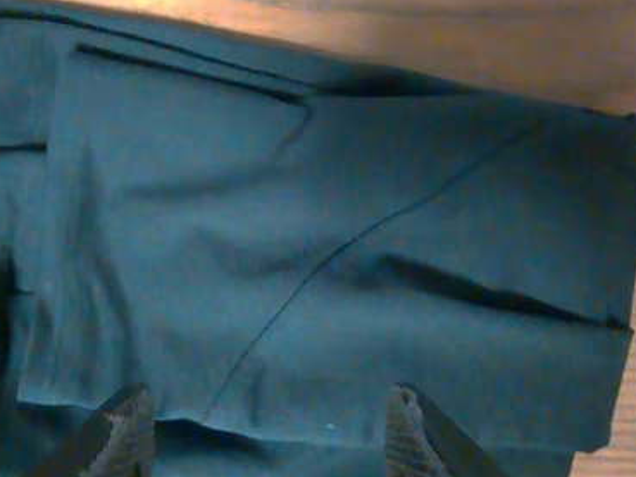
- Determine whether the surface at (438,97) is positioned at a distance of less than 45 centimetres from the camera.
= yes
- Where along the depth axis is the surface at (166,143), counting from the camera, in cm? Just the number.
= 19.8
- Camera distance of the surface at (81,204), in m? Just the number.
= 0.193
